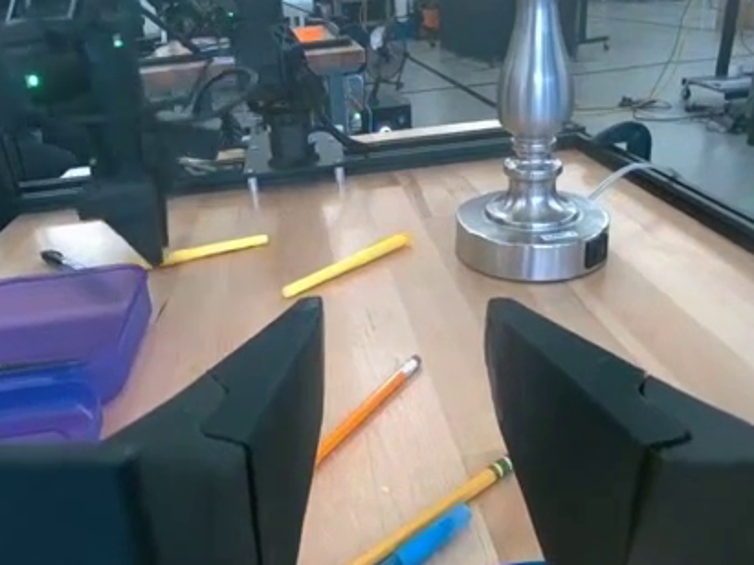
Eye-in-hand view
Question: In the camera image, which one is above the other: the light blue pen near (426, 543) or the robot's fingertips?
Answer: the robot's fingertips

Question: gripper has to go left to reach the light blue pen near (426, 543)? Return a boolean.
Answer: false

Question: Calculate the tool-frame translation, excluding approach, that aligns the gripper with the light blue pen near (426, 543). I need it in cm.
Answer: 2.1 right; 15.1 down

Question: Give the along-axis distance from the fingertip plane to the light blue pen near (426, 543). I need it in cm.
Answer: 9.4

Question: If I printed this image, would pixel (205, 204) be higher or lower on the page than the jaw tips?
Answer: higher

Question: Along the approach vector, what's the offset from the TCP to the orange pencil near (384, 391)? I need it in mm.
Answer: 196

